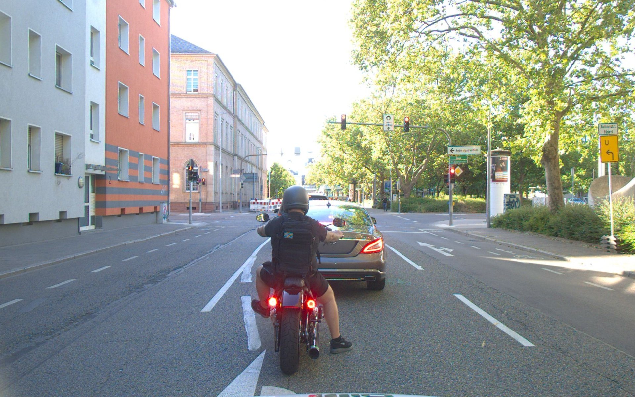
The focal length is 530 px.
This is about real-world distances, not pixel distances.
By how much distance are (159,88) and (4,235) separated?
15887mm

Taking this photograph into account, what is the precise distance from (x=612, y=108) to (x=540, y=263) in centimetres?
1334

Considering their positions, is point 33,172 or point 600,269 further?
point 33,172

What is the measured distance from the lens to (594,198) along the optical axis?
710 inches

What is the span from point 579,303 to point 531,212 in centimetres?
1613

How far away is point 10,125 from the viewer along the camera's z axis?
49.0ft

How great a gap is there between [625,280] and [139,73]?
73.6 feet

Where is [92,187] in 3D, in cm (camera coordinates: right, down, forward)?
(-925, -29, 2146)

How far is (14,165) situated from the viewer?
15018 millimetres

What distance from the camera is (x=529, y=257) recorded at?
1463 cm

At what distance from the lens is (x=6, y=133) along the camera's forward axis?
587 inches

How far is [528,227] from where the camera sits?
22.2 meters

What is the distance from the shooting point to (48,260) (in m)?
12.9

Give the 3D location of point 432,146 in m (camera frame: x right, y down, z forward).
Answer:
(13.01, -5.50, 63.61)

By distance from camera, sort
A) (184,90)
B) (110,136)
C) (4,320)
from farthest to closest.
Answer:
(184,90), (110,136), (4,320)

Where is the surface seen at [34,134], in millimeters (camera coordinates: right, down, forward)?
(-8907, -1798, 16534)

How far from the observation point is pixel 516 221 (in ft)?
76.7

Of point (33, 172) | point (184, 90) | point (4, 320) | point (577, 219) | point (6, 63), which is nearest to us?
point (4, 320)

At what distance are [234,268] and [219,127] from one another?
41.2m

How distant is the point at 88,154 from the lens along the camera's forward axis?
66.2ft

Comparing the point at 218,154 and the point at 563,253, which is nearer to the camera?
the point at 563,253

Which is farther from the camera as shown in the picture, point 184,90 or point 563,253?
point 184,90

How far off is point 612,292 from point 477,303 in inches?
116
